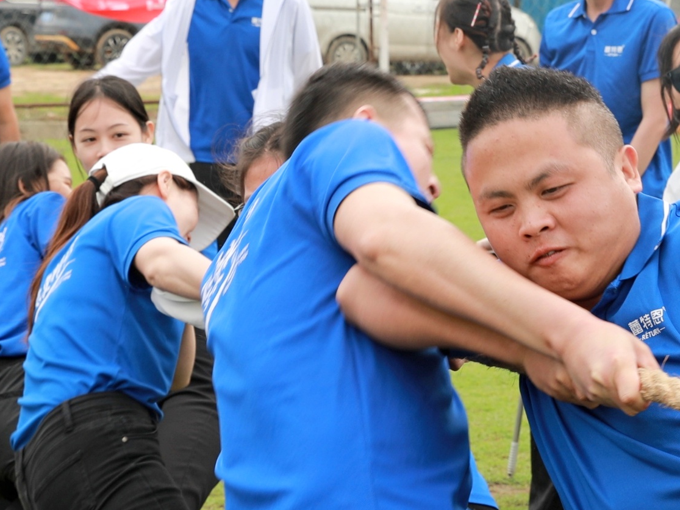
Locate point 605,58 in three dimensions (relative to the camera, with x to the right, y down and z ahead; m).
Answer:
(1.04, -0.76, 6.65)

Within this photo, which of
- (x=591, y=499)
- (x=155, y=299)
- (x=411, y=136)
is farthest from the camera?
(x=155, y=299)

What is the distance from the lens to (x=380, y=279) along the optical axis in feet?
7.72

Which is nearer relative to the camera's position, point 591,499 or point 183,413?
point 591,499

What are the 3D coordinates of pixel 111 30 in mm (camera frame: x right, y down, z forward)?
(-3141, -3090, 24222)

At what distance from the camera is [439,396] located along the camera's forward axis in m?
2.47

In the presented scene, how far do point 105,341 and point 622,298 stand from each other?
1.70 meters

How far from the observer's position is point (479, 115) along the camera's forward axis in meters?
2.40

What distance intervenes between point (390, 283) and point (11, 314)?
2.39 meters

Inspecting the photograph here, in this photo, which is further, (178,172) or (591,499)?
(178,172)

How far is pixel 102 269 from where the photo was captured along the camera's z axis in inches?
152

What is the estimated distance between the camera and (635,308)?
235 cm

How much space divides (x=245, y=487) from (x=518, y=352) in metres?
0.49

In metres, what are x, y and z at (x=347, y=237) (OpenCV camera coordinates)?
(0.01, -0.02, 2.40)

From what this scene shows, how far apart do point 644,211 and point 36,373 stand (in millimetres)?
1843

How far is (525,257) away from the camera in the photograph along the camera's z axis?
2388mm

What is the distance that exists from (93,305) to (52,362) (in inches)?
6.1

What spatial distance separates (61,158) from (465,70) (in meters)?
1.54

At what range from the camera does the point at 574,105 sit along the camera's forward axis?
7.82 feet

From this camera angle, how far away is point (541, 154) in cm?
234

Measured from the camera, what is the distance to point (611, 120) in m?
2.44

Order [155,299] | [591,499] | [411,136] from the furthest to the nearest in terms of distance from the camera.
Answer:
[155,299]
[411,136]
[591,499]

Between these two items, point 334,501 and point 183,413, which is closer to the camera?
point 334,501
